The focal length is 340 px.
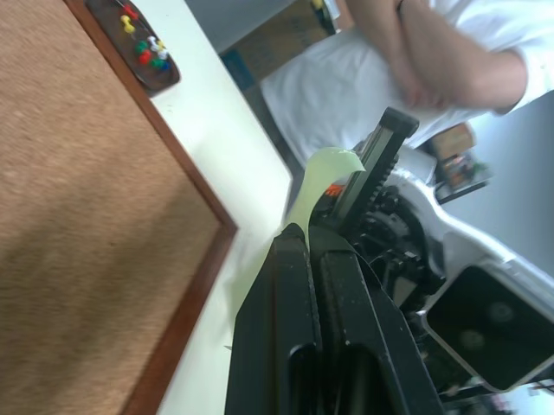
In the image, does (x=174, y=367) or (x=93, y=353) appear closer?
(x=93, y=353)

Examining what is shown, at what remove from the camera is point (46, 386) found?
0.135 metres

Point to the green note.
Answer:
[322, 173]

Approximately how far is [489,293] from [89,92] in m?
0.260

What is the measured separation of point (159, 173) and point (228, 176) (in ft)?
0.384

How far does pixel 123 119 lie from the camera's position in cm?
25.1

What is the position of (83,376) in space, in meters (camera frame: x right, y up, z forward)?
(-0.085, -0.074, 0.149)

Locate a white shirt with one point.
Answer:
(346, 78)

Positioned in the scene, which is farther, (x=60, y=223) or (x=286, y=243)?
(x=60, y=223)

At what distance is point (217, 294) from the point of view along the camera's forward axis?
258mm

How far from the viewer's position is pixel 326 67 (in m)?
0.784

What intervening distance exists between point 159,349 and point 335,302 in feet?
0.528

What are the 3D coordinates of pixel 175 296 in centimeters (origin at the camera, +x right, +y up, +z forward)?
(-6.6, -5.7, 22.1)

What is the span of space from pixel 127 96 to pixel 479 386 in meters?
0.289

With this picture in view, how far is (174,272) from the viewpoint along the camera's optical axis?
0.752 ft

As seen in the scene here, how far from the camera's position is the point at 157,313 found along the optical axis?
201mm

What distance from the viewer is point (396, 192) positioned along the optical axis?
0.148 metres

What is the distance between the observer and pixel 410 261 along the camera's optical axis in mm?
144

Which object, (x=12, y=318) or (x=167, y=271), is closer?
(x=12, y=318)
